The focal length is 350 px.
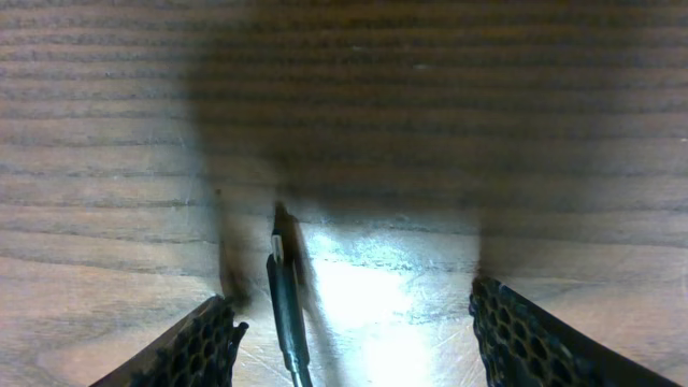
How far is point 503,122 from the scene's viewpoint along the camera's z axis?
0.075 meters

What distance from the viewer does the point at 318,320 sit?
103 mm

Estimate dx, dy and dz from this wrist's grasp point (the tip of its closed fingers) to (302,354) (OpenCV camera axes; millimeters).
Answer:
(-11, 12, 6)

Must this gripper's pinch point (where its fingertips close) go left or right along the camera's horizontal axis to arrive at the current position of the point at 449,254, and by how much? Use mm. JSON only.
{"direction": "right", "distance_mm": 29}

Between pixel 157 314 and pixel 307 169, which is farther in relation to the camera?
pixel 157 314

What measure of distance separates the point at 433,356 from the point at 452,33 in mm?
91

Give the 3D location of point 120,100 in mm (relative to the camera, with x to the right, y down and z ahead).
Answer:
(-48, -20, 76)

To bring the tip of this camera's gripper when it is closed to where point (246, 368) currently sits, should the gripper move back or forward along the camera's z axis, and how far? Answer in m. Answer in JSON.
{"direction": "forward", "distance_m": 0.019}

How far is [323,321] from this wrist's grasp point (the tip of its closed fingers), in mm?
10

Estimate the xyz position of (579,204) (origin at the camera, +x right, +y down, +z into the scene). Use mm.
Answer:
(58, 3, 83)

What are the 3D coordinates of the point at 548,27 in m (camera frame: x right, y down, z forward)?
(0.040, -0.032, 0.067)

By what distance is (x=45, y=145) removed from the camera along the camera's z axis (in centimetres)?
8.2

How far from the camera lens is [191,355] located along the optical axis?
0.251ft

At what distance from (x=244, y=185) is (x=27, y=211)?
0.194 ft

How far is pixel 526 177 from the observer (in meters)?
0.081

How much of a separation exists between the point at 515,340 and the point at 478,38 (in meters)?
0.066

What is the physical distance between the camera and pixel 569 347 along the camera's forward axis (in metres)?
0.063

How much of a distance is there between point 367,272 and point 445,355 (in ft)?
0.132

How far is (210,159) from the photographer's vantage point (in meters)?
0.082

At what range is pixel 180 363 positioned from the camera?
2.84 inches

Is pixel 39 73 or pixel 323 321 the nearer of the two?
pixel 39 73

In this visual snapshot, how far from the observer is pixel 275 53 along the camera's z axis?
0.071 m

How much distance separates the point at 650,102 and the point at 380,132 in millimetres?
57
